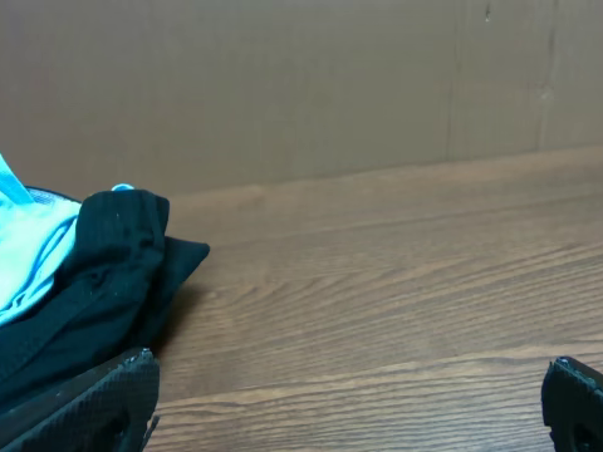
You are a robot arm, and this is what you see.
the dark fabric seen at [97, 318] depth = 10 inches.
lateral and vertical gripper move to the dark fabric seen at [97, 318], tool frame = Left by 6 inches, then down by 3 inches.
